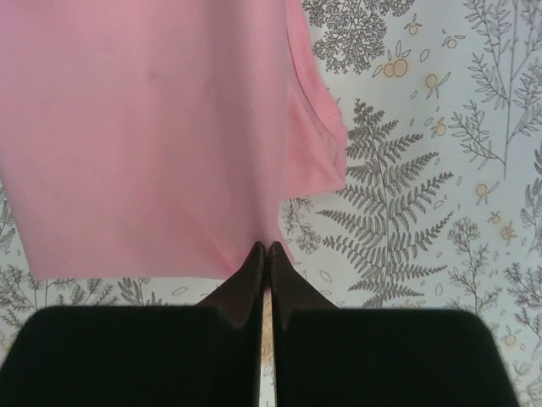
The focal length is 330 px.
The z-distance from the camera to point (506, 392) is 2.9 cm.
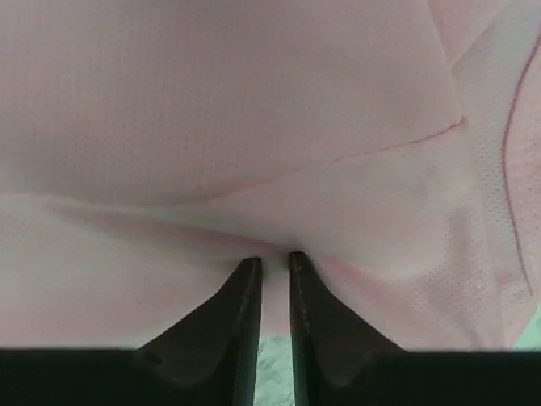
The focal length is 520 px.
The z-distance from the camera to point (519, 36) is 11.7 cm.
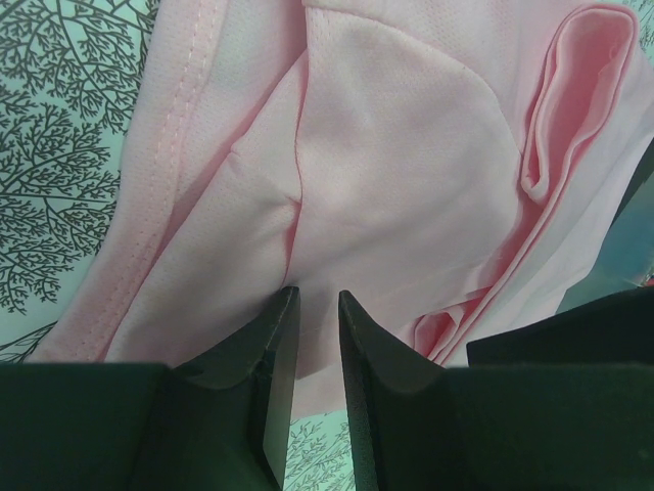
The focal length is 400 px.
The z-distance from the camera to point (280, 318) is 10.9 cm.
